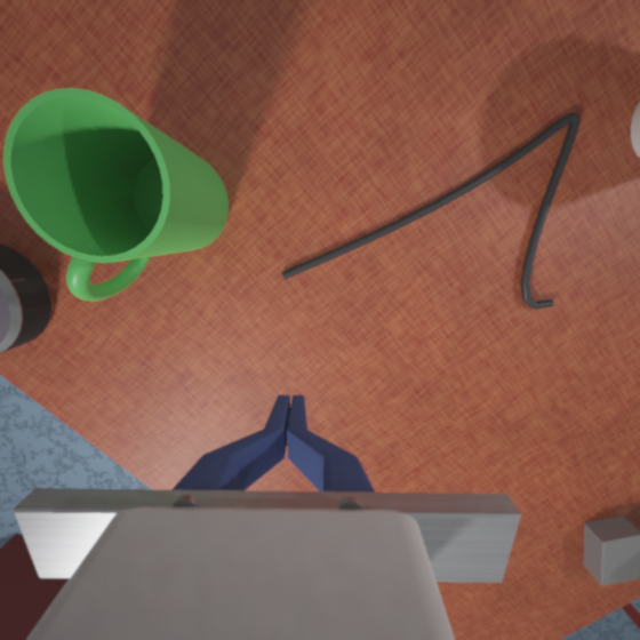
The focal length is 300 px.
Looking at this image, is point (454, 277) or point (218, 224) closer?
point (218, 224)

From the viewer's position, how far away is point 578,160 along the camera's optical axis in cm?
22.8

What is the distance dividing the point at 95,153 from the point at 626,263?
391mm

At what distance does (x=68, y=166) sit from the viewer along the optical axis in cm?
16.0

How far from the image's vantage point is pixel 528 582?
1.151ft

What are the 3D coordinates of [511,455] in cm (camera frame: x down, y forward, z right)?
(13.4, 30.1, 18.9)

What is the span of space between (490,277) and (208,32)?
0.882ft

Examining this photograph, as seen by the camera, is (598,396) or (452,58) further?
(598,396)

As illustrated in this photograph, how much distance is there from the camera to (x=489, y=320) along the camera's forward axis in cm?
26.1

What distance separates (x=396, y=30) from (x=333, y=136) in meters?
0.07

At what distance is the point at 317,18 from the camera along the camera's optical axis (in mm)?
200

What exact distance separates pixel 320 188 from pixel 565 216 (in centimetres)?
19.3

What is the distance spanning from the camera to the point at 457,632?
0.37m

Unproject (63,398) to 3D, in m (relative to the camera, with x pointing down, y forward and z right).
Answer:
(0.070, 0.271, -0.229)

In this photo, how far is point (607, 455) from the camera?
304mm

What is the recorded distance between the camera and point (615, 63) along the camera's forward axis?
211 millimetres

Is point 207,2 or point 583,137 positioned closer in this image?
point 207,2

